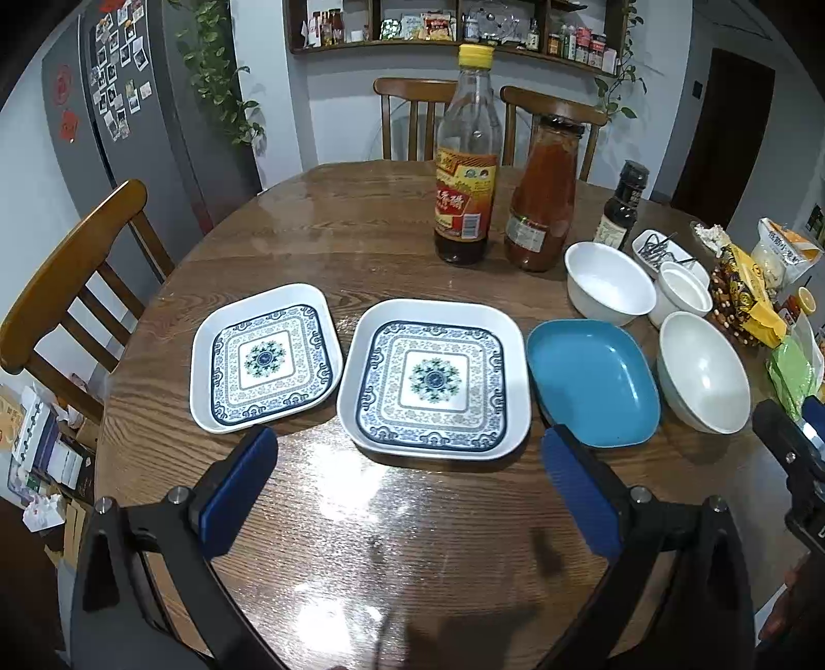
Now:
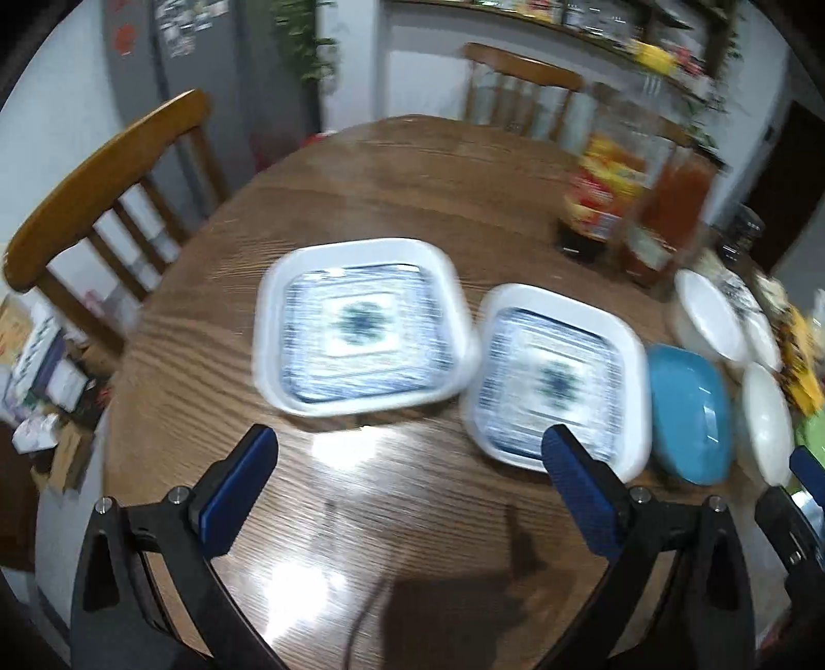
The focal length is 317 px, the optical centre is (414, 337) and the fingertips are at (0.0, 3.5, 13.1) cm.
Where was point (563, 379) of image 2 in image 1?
[442, 373]
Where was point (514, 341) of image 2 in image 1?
[393, 350]
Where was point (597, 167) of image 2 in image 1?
[447, 176]
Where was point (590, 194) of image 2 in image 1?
[448, 201]
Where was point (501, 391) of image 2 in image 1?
[380, 394]
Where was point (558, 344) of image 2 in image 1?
[437, 344]
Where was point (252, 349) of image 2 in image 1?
[190, 393]
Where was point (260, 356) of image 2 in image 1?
[195, 397]
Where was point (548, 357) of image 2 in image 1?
[427, 357]
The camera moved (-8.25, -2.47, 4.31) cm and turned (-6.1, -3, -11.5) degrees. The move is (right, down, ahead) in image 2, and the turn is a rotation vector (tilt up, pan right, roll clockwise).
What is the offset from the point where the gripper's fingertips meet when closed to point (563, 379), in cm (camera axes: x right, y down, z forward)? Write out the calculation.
In image 1: (442, 373)
Lens distortion: too large to triangulate
Depth by eye ~ 21.5 cm
Right of the camera ~ 11.1 cm
Down from the camera ~ 3.1 cm
From the fingertips = (right, down, depth) - fingertips = (11.1, 3.1, 21.5) - (0.0, 3.5, 13.1) = (11.1, -0.4, 8.4) cm
Between the fingers? no
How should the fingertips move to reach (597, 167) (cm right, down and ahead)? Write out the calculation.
In image 1: (447, 176)
Lens distortion: too large to triangulate
Depth by eye ~ 22.1 cm
Right of the camera ~ 16.6 cm
Down from the camera ~ -15.3 cm
From the fingertips = (right, down, depth) - fingertips = (16.6, -15.3, 22.1) - (0.0, 3.5, 13.1) = (16.6, -18.8, 9.0) cm
Between the fingers? no
